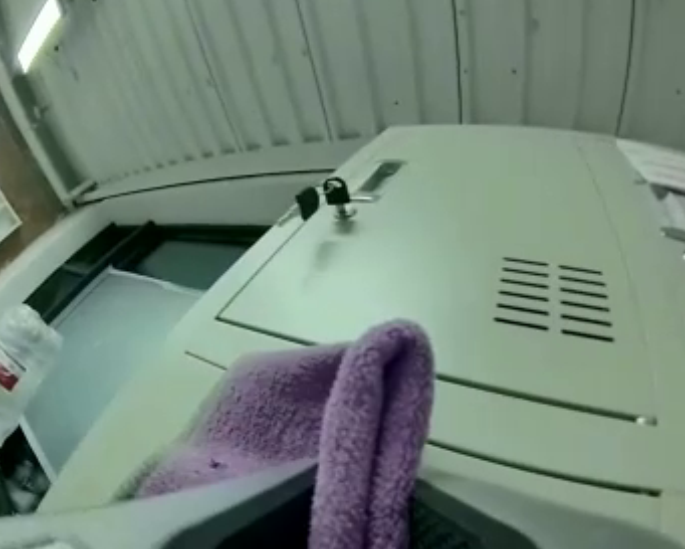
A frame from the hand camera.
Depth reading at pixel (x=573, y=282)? Approximately 0.16 m
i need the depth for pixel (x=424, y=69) Approximately 1.29 m
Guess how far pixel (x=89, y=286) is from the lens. Approximately 2.23 m
